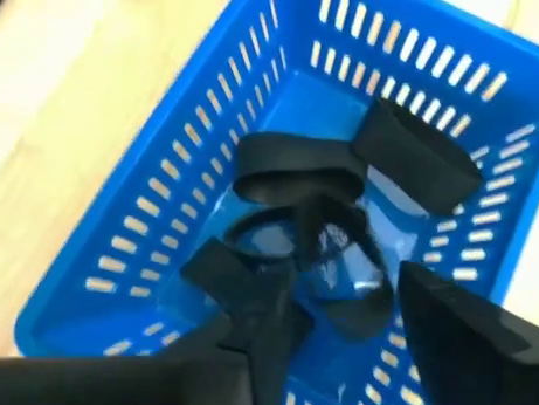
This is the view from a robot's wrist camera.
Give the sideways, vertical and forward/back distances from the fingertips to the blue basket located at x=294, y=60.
1.7 cm left, 5.9 cm up and 8.4 cm forward

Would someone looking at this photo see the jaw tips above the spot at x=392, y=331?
yes

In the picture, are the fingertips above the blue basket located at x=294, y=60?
no

